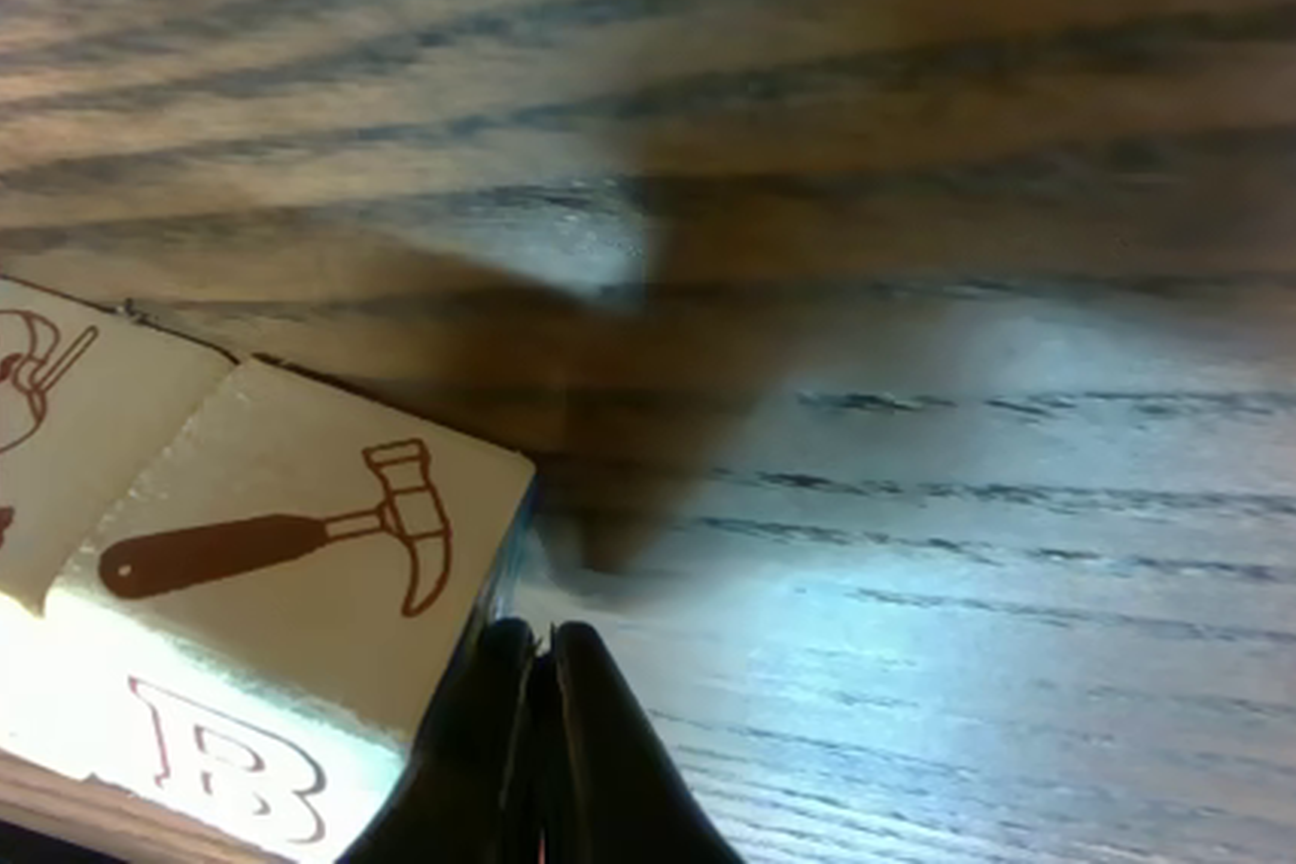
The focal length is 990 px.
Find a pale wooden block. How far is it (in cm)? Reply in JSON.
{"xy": [263, 594], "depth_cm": 7.5}
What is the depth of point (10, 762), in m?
0.185
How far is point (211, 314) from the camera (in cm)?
9.4
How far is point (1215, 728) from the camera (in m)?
0.085
